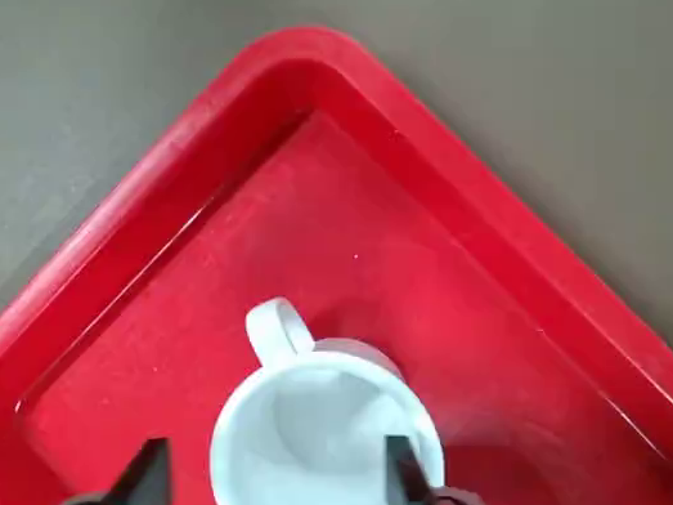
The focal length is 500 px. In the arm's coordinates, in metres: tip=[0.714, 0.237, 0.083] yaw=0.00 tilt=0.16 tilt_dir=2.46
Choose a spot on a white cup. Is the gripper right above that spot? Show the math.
White cup: at (326, 460)
Spot straight below the gripper: (302, 406)
Gap right in the image ≈ 0.010 m
Gap up in the image ≈ -0.020 m
Image right, in the arm's axes = (cos(yaw), sin(yaw)) = (cos(0.00), sin(0.00)) = (1.000, 0.000)
Image up, in the arm's axes = (-sin(yaw), cos(yaw)) = (0.000, 1.000)
Move = gap right × image right + gap up × image up = 0.010 × (1.000, 0.000) + (-0.020) × (0.000, 1.000) = (0.010, -0.020) m
New position = tip + move = (0.714, 0.237) + (0.010, -0.020) = (0.724, 0.217) m
Distance to move = √(0.010² + (-0.020)²) = 0.022 m
Lined up (within 0.02 m)? 0.022 ≥ 0.02, so no
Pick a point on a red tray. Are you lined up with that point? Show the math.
Red tray: at (128, 300)
Spot straight below the gripper: (302, 406)
Gap right in the image ≈ -0.088 m
Gap up in the image ≈ 0.042 m
Image right, in the arm's axes = (cos(yaw), sin(yaw)) = (cos(0.00), sin(0.00)) = (1.000, 0.000)
Image up, in the arm's axes = (-sin(yaw), cos(yaw)) = (0.000, 1.000)
Move = gap right × image right + gap up × image up = -0.088 × (1.000, 0.000) + 0.042 × (0.000, 1.000) = (-0.088, 0.042) m
New position = tip + move = (0.714, 0.237) + (-0.088, 0.042) = (0.626, 0.279) m
Distance to move = √((-0.088)² + 0.042²) = 0.098 m
Lined up (within 0.02 m)? 0.098 ≥ 0.02, so no
